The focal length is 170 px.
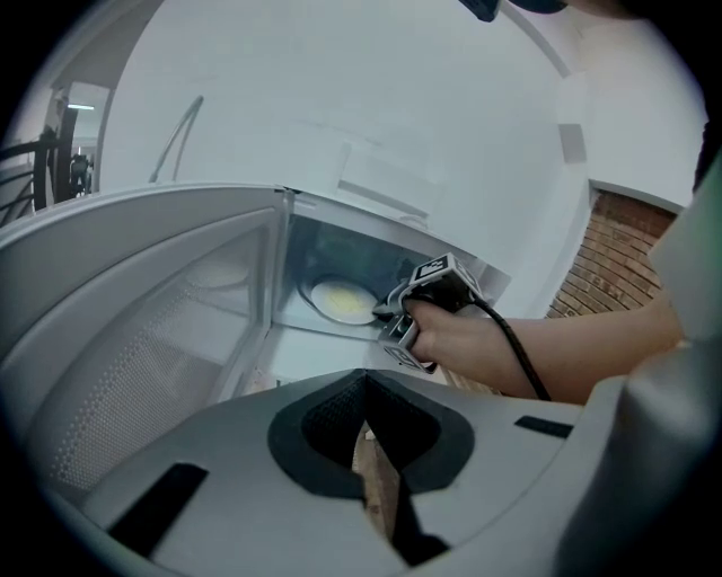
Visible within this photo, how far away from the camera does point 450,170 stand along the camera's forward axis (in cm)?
49.3

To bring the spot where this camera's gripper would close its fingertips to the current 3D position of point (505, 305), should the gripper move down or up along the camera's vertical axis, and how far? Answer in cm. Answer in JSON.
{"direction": "down", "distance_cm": 5.5}

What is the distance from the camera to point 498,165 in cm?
48.7

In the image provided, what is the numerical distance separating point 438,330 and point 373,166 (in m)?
0.495

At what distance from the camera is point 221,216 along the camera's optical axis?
0.286 feet

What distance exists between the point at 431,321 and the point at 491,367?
0.087m

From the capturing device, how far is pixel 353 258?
0.511 meters

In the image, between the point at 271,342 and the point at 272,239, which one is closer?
the point at 272,239

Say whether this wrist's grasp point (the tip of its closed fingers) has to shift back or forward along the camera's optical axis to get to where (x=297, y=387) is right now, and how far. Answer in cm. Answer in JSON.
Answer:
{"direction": "back", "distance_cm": 3.2}

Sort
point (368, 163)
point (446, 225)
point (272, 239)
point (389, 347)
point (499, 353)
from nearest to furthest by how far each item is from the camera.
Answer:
point (499, 353) < point (272, 239) < point (389, 347) < point (368, 163) < point (446, 225)

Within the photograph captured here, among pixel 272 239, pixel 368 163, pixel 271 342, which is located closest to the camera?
pixel 272 239

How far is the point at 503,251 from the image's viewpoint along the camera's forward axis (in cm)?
67.2

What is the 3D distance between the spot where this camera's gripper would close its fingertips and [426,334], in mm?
116

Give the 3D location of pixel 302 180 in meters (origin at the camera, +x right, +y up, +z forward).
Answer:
(-0.184, 0.325, 0.457)

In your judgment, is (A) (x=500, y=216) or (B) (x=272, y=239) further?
(A) (x=500, y=216)

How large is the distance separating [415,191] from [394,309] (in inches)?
17.40

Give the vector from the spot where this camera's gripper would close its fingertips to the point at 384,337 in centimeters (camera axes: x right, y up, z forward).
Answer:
(2.2, -1.9, 12.7)

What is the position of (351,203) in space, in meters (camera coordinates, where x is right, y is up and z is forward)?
(-0.016, 0.114, 0.219)

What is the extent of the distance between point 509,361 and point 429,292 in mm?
138

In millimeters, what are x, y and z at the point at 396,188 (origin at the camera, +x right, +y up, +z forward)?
(105, 308, 486)

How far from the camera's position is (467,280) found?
197mm

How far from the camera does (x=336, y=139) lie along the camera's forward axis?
41.4 centimetres

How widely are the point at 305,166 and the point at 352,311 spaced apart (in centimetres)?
45.3

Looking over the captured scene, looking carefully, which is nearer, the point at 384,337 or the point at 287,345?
the point at 384,337

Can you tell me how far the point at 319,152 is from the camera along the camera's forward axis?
0.427m

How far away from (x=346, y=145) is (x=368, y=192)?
15.9 cm

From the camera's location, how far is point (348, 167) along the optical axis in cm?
44.7
